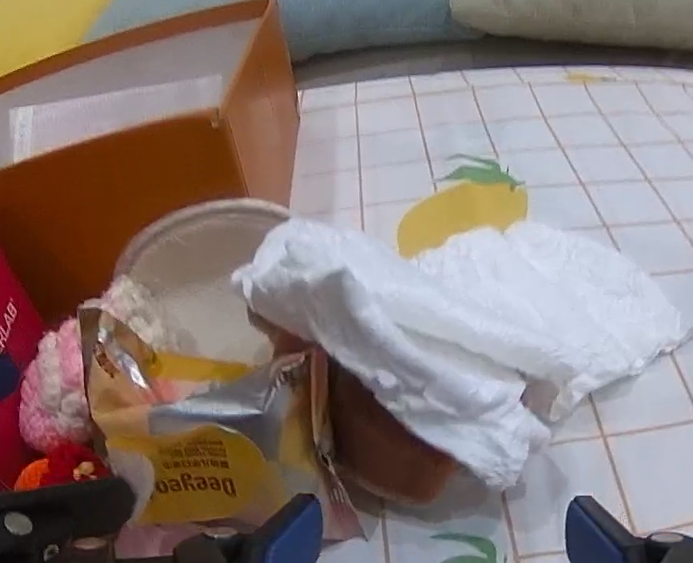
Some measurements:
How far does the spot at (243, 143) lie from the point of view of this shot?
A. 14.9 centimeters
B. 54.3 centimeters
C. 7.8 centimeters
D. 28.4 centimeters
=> D
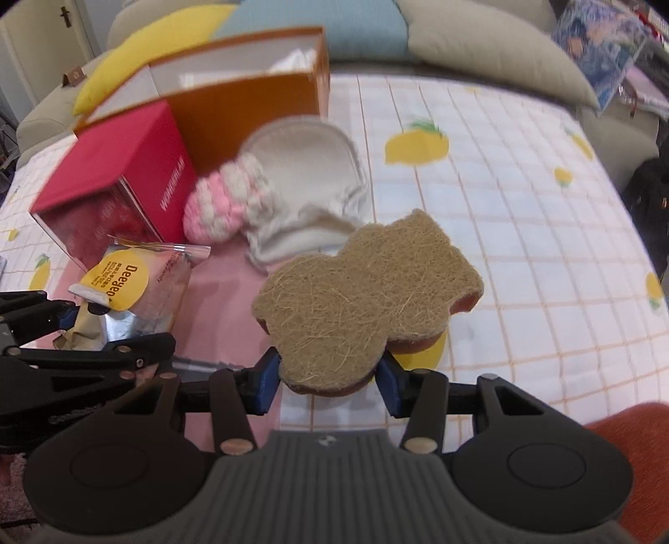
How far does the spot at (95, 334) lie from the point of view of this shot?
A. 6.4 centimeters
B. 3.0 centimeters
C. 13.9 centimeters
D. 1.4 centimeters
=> C
